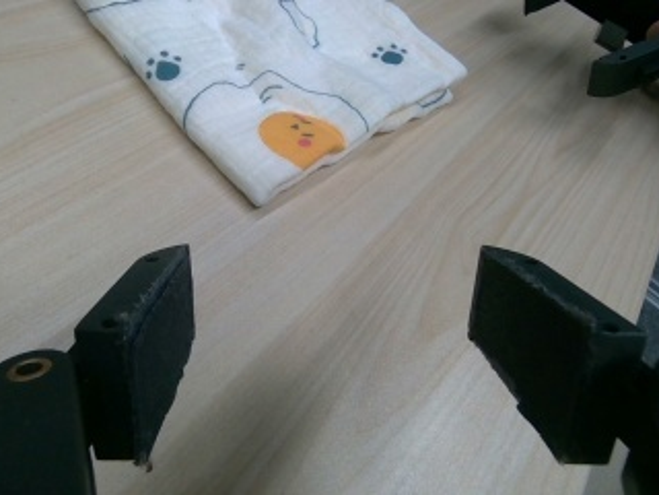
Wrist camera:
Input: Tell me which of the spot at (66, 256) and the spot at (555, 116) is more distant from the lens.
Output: I'd go with the spot at (555, 116).
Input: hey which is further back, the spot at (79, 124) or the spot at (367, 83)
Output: It's the spot at (367, 83).
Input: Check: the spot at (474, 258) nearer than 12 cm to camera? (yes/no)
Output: no
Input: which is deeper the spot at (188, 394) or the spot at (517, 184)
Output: The spot at (517, 184) is the farther one.
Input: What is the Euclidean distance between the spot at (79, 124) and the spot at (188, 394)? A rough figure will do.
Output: 11 cm or so.
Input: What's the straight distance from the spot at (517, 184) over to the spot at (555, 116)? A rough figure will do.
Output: That's roughly 8 cm.
